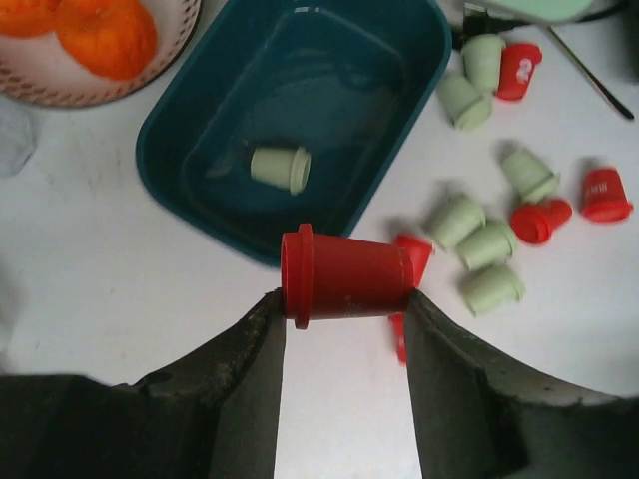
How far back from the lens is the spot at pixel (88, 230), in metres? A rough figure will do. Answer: 0.32 m
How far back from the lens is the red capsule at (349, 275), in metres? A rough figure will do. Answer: 0.13 m
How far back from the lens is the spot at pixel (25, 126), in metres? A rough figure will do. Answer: 0.31 m
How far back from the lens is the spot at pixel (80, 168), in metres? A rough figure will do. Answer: 0.32 m
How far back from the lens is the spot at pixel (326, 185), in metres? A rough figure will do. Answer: 0.33 m
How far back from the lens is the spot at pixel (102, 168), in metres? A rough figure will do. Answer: 0.33 m
